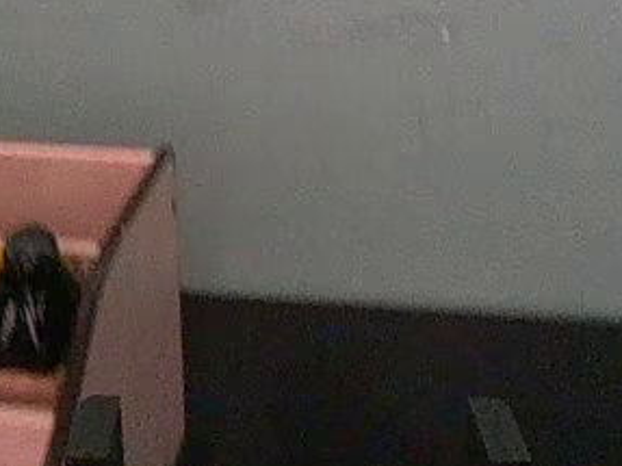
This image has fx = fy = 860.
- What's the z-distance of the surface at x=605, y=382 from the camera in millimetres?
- about 433 millimetres
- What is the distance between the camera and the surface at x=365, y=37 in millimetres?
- about 420 millimetres
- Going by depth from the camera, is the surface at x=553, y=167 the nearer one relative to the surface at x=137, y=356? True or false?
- false
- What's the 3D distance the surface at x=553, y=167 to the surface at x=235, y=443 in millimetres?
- about 212 millimetres
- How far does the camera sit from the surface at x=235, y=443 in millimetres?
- about 386 millimetres
